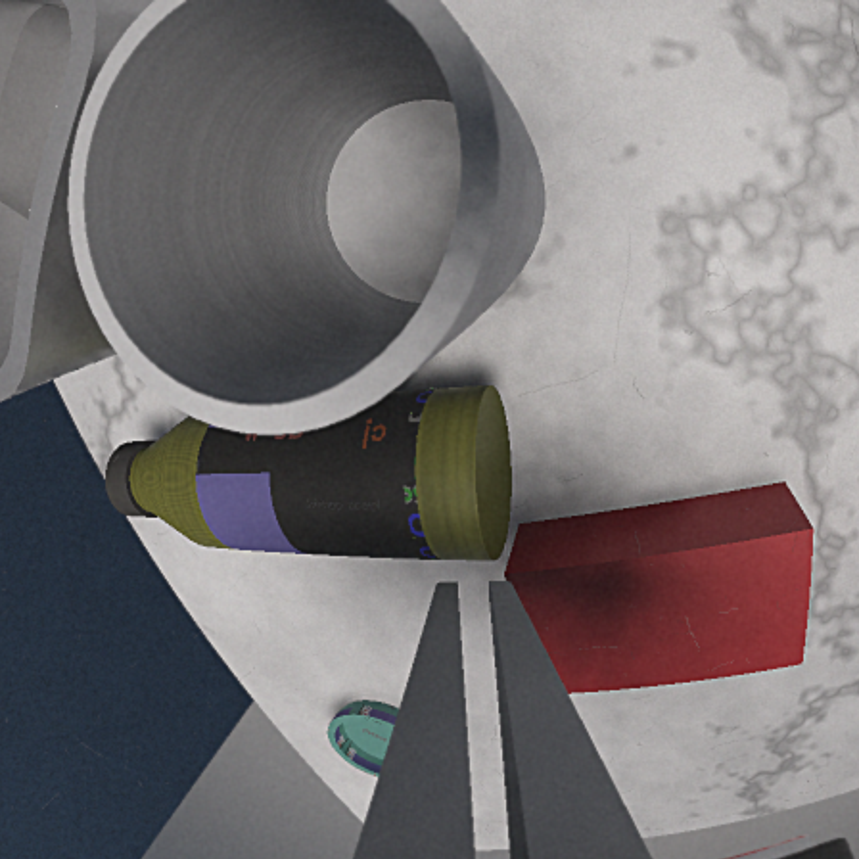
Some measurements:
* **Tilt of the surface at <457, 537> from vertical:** 72 deg
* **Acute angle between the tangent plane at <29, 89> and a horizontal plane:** 0 deg
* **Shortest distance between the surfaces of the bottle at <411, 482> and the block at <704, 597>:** 6 mm
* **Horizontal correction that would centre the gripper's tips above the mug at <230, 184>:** 98 mm
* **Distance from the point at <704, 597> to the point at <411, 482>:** 91 mm
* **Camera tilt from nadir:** 27 deg
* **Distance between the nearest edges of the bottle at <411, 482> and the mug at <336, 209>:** 16 mm
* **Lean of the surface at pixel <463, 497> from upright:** 79 deg
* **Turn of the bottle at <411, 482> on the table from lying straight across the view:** 9 deg
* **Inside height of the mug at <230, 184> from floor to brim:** 92 mm
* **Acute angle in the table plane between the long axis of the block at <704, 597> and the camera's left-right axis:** 17 deg
